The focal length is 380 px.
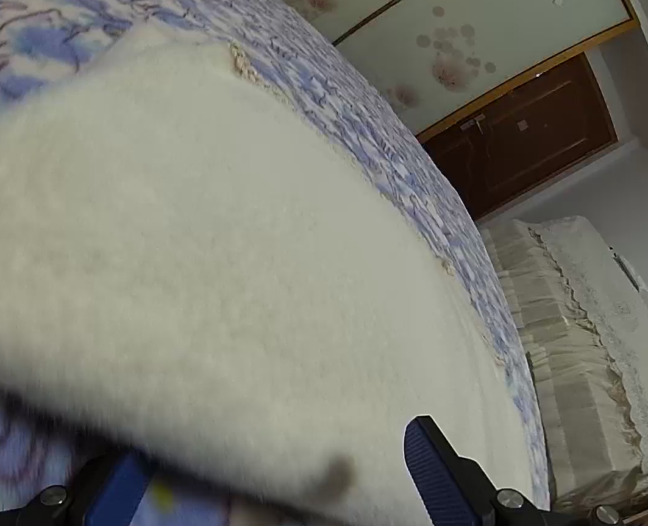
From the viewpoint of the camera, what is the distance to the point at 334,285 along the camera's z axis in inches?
6.92

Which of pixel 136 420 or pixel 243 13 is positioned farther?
pixel 243 13

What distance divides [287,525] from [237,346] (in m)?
0.073

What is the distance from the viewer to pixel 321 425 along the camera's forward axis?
0.393ft

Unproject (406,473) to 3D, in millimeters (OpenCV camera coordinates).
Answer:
(39, 91, 144)

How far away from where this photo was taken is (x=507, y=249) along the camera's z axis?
1.762m

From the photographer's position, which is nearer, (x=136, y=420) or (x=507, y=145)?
(x=136, y=420)

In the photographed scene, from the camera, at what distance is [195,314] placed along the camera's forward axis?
106mm

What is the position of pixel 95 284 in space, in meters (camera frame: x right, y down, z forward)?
(-0.060, 0.004, 0.086)

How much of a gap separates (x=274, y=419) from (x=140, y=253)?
0.065 m

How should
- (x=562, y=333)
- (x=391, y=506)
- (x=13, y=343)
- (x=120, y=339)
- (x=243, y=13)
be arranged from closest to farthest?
(x=13, y=343) < (x=120, y=339) < (x=391, y=506) < (x=243, y=13) < (x=562, y=333)

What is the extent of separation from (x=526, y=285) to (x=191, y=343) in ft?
5.711

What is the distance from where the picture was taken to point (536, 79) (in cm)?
216.7

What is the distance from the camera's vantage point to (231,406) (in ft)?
0.326

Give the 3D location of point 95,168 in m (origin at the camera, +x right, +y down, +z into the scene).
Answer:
(-0.069, -0.032, 0.099)

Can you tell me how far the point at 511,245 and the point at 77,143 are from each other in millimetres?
1980

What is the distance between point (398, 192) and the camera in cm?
51.4

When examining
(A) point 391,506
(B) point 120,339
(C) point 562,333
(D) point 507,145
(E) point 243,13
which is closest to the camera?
(B) point 120,339

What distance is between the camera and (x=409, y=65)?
1786 mm

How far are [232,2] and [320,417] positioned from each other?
2.048 feet

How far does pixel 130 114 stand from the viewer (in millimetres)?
125

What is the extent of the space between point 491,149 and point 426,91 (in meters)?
0.988

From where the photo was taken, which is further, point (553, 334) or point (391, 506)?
point (553, 334)
